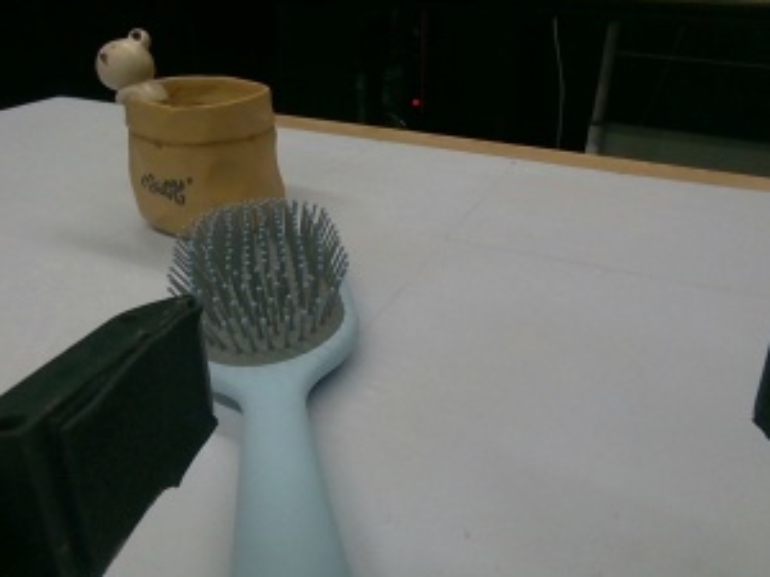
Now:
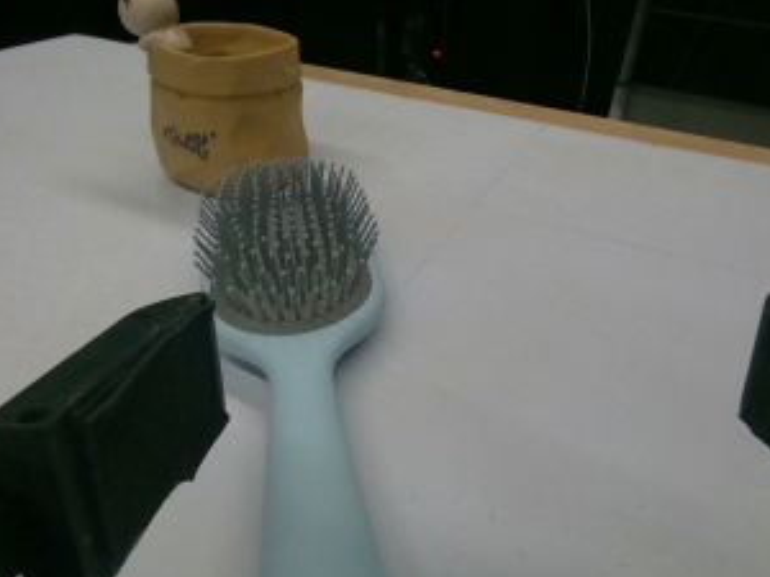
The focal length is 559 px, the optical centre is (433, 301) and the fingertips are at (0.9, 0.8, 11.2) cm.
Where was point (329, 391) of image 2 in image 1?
[302, 417]
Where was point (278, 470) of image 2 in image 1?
[249, 496]
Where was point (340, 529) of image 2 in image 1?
[310, 550]
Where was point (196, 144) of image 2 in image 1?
[173, 190]
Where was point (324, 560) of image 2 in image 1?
out of view
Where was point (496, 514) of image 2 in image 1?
[471, 531]
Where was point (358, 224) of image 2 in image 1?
[329, 256]
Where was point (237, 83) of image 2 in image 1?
[211, 130]
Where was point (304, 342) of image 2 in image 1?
[276, 371]
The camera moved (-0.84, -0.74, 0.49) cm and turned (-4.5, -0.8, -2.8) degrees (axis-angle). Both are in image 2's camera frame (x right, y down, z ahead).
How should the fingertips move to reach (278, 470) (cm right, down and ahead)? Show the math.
Match in image 1: (249, 496)
Lens distortion: small
Without the rotation = (249, 496) rotated by (4.5, 0.8, 2.8) degrees = (254, 439)
Shift in y = 439 - 470 = -31 px
Pixels from centre = 439 - 301 = 138 px
Depth = (focal length * move down - pixels from centre * move ahead) / shift = (559 * (-0.74) - 138 * 0.49) / (-31) = (-413.66 - 67.62) / (-31) = -481.28 / (-31) = 15.5 cm
Right of the camera = (x - centre x) * depth / focal length = (278 - 433) * 15.5 / 559 = -4.3 cm
Down from the camera = (y - centre y) * depth / focal length = (470 - 301) * 15.5 / 559 = 4.7 cm
From the fingertips = (right, down, depth) - fingertips = (-4.3, 4.7, 15.5) - (0.9, 0.8, 11.2) = (-5.2, 3.9, 4.3) cm
Between the fingers? no
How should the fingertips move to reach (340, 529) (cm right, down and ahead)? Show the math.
Match in image 1: (310, 550)
Lens distortion: small
Without the rotation = (310, 550) rotated by (4.5, 0.8, 2.8) degrees = (311, 493)
Shift in y = 493 - 529 = -36 px
Pixels from centre = 493 - 301 = 192 px
Depth = (focal length * move down - pixels from centre * move ahead) / shift = (559 * (-0.74) - 192 * 0.49) / (-36) = (-413.66 - 94.08) / (-36) = -507.74 / (-36) = 14.1 cm
Right of the camera = (x - centre x) * depth / focal length = (340 - 433) * 14.1 / 559 = -2.3 cm
Down from the camera = (y - centre y) * depth / focal length = (529 - 301) * 14.1 / 559 = 5.8 cm
From the fingertips = (right, down, depth) - fingertips = (-2.3, 5.8, 14.1) - (0.9, 0.8, 11.2) = (-3.2, 5.0, 2.9) cm
Between the fingers? no
